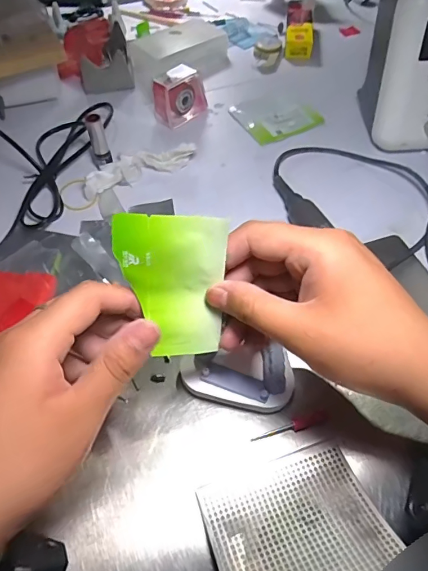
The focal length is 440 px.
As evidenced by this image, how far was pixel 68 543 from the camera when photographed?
10.39 inches

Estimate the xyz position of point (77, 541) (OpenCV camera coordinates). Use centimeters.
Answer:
(-8.3, 15.6, 26.5)

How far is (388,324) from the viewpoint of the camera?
0.723 feet

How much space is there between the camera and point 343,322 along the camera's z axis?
22.3 centimetres

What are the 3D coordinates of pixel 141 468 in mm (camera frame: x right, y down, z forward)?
(-49, 122, 290)

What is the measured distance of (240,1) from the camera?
707 mm

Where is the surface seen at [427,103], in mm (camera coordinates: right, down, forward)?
(212, -181, 432)

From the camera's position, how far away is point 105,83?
21.70 inches

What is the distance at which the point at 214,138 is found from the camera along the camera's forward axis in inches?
19.63

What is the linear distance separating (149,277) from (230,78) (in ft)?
1.382

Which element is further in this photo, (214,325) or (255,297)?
(214,325)

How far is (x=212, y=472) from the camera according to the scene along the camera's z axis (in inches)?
11.30

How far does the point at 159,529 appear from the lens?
269 mm

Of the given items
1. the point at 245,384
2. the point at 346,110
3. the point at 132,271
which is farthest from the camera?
the point at 346,110

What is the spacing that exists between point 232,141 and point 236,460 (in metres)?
0.349

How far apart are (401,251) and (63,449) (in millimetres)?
333

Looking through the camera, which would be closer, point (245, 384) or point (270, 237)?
point (270, 237)

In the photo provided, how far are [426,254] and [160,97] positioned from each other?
32.7cm

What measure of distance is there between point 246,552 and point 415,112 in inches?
16.32

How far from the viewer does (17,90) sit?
53.0cm

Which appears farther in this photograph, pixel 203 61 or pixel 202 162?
pixel 203 61

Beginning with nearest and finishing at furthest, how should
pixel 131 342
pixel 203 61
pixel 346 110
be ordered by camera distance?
pixel 131 342 < pixel 346 110 < pixel 203 61

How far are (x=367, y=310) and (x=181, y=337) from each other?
0.114 meters
